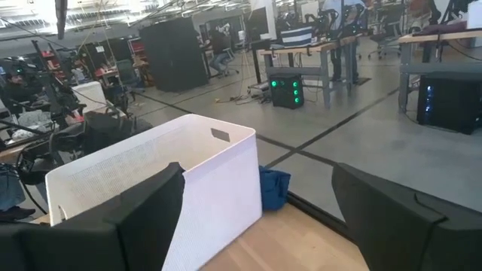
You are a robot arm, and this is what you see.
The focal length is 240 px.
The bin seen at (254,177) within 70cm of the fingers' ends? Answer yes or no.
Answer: yes
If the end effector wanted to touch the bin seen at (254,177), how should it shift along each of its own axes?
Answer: right 2.1cm, down 22.1cm and forward 37.2cm
